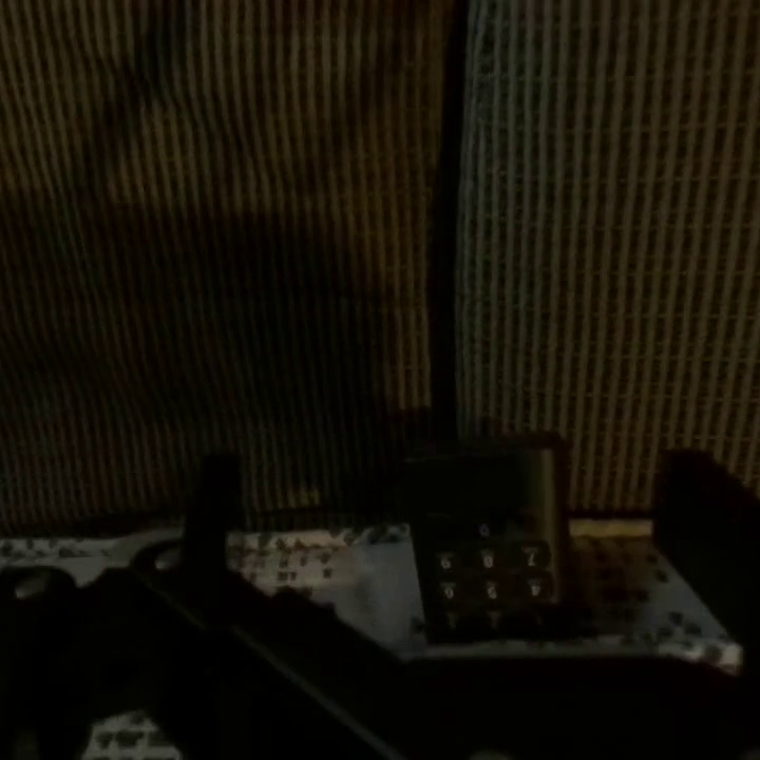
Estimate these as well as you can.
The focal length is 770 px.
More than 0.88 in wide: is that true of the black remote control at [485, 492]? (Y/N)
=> Y
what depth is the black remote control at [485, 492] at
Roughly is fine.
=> 23 cm from the camera.
